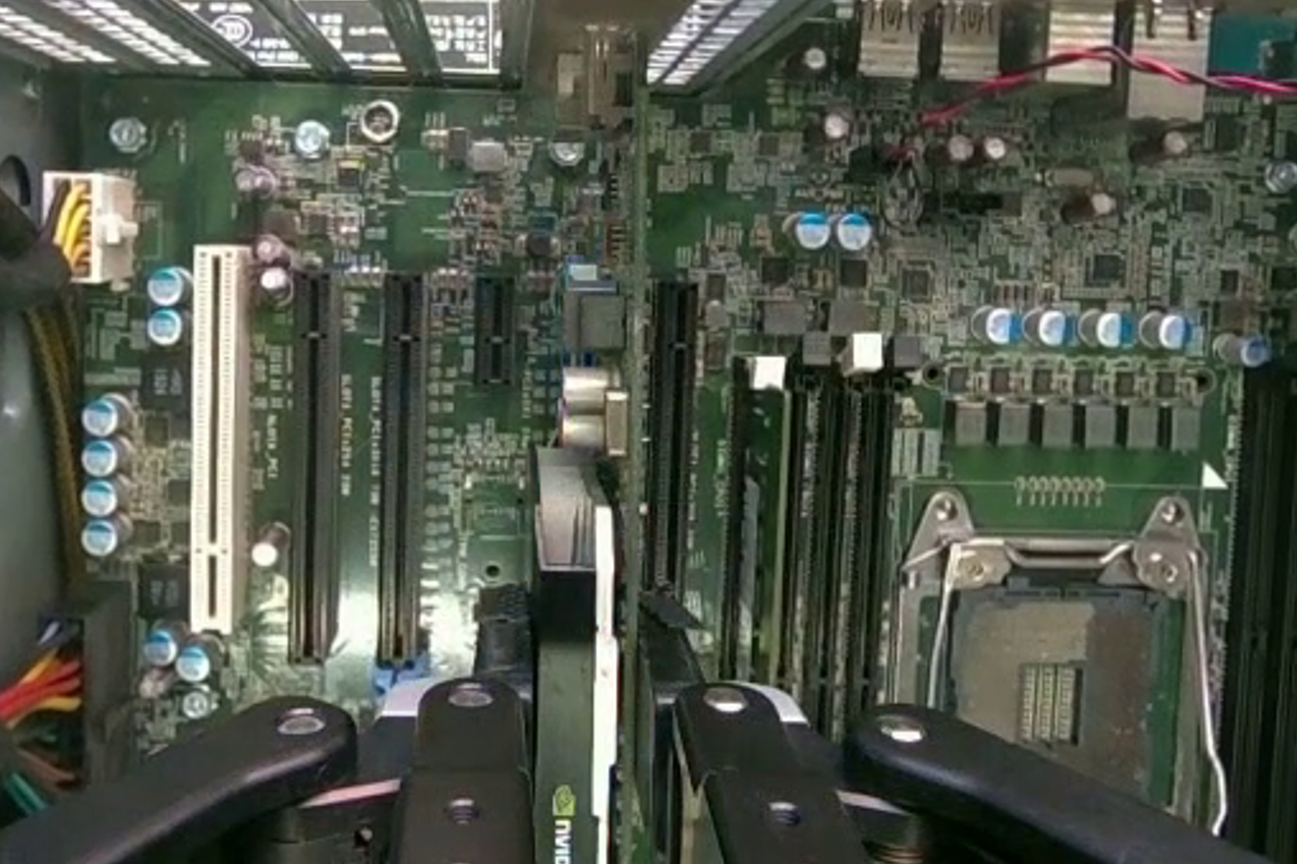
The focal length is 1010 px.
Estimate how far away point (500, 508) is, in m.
0.23
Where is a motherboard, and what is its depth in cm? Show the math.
Location: (946, 327)
Edge pixels: (88, 357), (1240, 434)
Size in the image = √((1240 − 88)² + (434 − 357)²) = 1155 px
Physical size ≈ 27.4 cm
Depth = focal length × physical size / size in the image = 1010 × 27.4 / 1155 = 24.0 cm
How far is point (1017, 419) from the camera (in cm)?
23.1
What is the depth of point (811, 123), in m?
0.23
